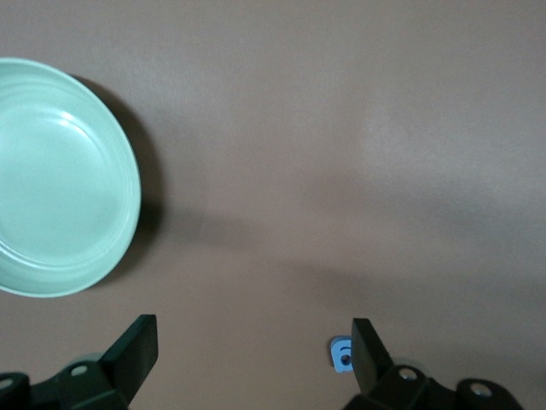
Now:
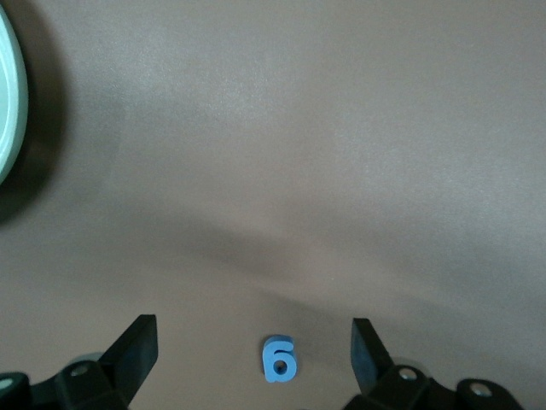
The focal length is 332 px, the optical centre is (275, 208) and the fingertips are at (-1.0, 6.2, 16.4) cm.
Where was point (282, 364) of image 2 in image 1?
[346, 357]
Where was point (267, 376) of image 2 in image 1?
[336, 368]
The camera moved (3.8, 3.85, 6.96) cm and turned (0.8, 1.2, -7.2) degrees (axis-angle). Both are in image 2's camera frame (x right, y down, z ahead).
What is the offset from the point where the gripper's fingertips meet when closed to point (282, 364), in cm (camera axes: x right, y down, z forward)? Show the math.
Same point in image 1: (346, 357)
Lens distortion: small
With the camera's turn undone = (346, 357) rotated by (-0.8, -1.2, 7.2) degrees = (320, 369)
Disparity in x = 320 − 282 = 38 px
Pixels from centre = 320 − 275 = 45 px
Depth = (focal length × move right − pixels from centre × move ahead) / disparity = (332 × 3.8 − 45 × 6.96) / 38 = (1261.6 − 313.2) / 38 = 948.4 / 38 = 25.0 cm
Right of the camera = (x − centre x) × depth / focal length = (282 − 275) × 25.0 / 332 = 0.5 cm
Down from the camera = (y − centre y) × depth / focal length = (364 − 208) × 25.0 / 332 = 11.7 cm
Offset = (right, down, depth) − fingertips = (0.5, 11.7, 25.0) − (-1.0, 6.2, 16.4) = (1.5, 5.5, 8.6) cm
Between the fingers? no
